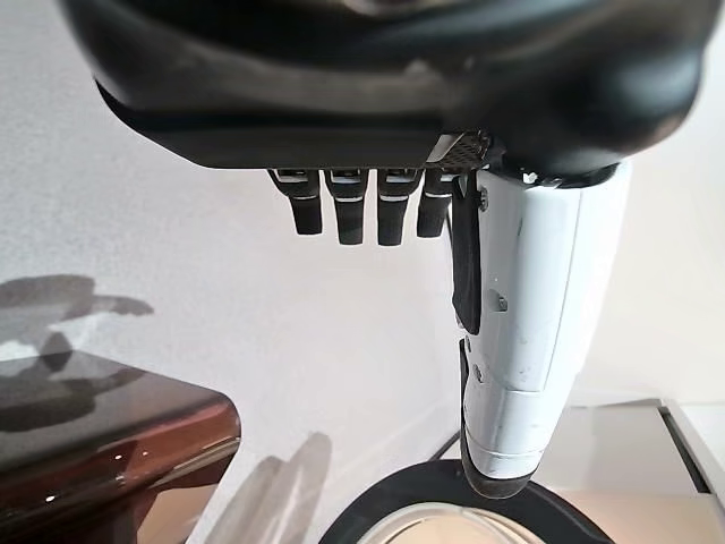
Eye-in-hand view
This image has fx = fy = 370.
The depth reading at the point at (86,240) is 516 mm.
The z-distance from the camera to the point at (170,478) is 246 mm.
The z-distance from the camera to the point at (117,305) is 536 mm.
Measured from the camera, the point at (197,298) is 633 mm away.
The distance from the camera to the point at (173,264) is 607 mm.
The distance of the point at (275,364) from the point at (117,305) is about 308 mm.
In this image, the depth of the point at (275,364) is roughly 747 mm.
